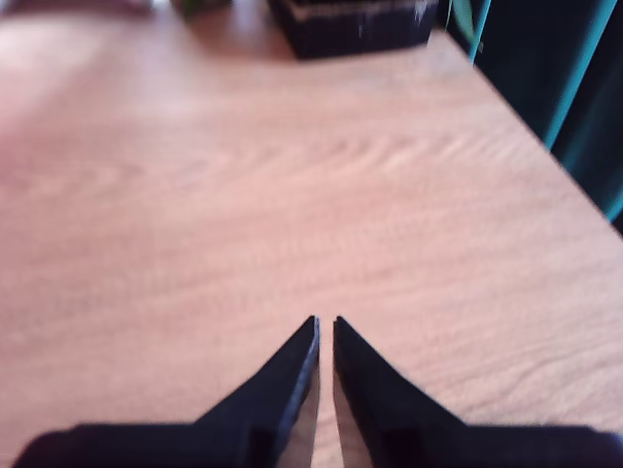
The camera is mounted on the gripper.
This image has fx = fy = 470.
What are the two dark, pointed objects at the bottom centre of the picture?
Gripper fingers
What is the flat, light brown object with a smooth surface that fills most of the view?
It is a table.
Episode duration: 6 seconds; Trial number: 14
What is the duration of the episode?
The episode duration is 6 seconds.
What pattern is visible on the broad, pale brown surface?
Wood grain
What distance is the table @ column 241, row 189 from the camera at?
approximately 11.2 inches
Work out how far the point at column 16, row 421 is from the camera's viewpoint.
approximately 7.8 inches
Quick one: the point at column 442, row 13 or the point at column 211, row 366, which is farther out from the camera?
the point at column 442, row 13
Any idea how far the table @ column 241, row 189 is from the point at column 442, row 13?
approximately 9.9 inches
